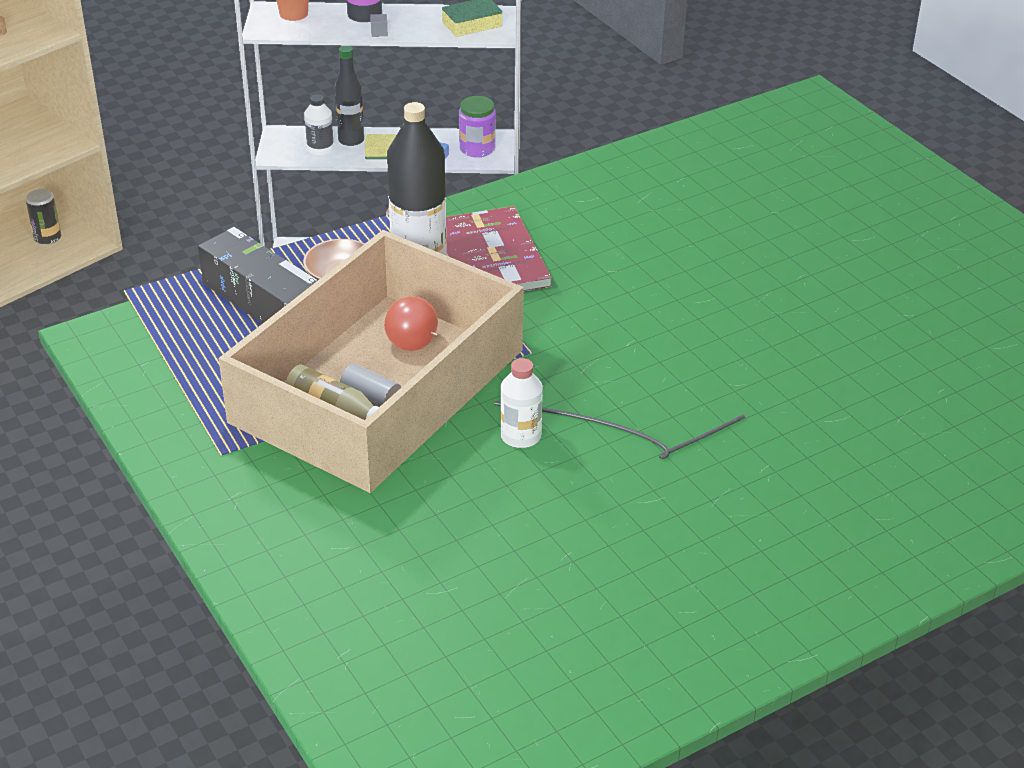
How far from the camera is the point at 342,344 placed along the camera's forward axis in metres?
2.587

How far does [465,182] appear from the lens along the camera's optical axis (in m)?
4.328

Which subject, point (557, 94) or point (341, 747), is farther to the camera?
point (557, 94)

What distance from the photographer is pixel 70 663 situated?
3101mm

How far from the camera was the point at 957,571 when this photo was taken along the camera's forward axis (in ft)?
7.354

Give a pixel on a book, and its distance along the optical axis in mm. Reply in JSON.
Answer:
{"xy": [497, 246], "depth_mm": 2762}

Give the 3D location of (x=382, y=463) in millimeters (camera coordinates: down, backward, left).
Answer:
(110, -2340, 179)

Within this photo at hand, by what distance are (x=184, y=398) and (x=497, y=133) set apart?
1.591 m

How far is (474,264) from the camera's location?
2723mm

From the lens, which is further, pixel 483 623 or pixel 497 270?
pixel 497 270

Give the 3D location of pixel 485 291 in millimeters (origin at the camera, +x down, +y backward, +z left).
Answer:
(-139, -2543, 40)

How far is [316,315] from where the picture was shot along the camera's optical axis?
2526 mm

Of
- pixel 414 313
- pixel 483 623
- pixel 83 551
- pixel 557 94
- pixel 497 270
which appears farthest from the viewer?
pixel 557 94

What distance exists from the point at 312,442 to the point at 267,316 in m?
0.326

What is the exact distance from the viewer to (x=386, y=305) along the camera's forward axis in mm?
2663

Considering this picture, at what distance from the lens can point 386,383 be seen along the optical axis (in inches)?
96.44

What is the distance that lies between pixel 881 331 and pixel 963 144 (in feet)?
6.672

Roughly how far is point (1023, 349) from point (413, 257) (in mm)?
946
